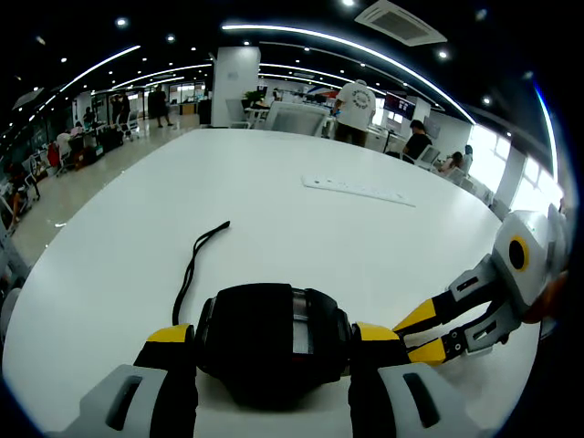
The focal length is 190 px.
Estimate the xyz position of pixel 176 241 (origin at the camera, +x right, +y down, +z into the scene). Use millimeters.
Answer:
(-126, 12, 207)

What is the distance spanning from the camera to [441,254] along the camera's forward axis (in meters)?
0.260

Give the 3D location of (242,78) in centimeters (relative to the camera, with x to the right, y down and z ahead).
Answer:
(-108.7, -418.9, 399.0)

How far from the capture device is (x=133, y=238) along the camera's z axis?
197 mm

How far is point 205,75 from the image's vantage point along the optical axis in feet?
13.261

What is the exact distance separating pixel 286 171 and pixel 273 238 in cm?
23.1

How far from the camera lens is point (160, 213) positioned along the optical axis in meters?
0.245

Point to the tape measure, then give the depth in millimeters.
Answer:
(275, 350), 64 millimeters

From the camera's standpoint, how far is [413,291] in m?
0.192

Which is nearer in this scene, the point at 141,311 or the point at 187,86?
the point at 141,311

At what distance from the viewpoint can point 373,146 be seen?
10.175 ft

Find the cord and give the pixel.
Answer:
(191, 264)

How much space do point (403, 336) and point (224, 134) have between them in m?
0.801

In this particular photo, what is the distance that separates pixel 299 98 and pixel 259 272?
19.628ft

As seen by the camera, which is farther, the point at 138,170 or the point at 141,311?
the point at 138,170

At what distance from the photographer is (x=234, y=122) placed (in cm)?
247.3

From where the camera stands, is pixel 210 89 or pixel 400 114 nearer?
pixel 400 114

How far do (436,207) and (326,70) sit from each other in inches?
259.62

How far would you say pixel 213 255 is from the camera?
20.1cm
